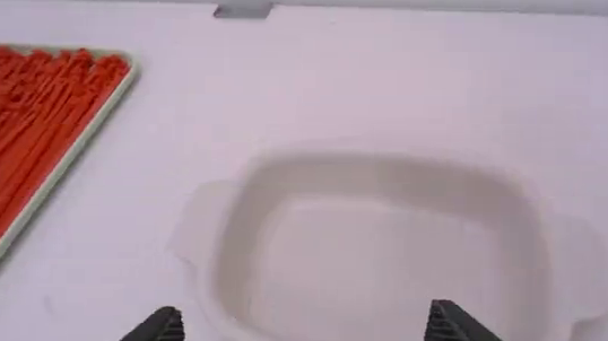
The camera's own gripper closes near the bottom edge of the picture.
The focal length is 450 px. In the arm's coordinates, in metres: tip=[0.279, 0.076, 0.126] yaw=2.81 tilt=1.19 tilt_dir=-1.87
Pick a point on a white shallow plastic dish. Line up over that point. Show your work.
White shallow plastic dish: pixel (223, 217)
Going straight down, the gripper lands: below the image
Offset right in the image ≈ -0.061 m
Offset up in the image ≈ 0.119 m
Image right, in the arm's axes = (cos(yaw), sin(yaw)) = (cos(2.81), sin(2.81)) = (-0.946, 0.326)
Image up, in the arm's axes = (-sin(yaw), cos(yaw)) = (-0.326, -0.946)
Move = offset right × image right + offset up × image up = -0.061 × (-0.946, 0.326) + 0.119 × (-0.326, -0.946) = (0.019, -0.132) m
Goal = tip + move = (0.279, 0.076) + (0.019, -0.132) = (0.298, -0.056) m
Length of the move = √(0.019² + (-0.132)²) = 0.133 m
Already lined up (within 0.02 m)? 0.133 ≥ 0.02, so no
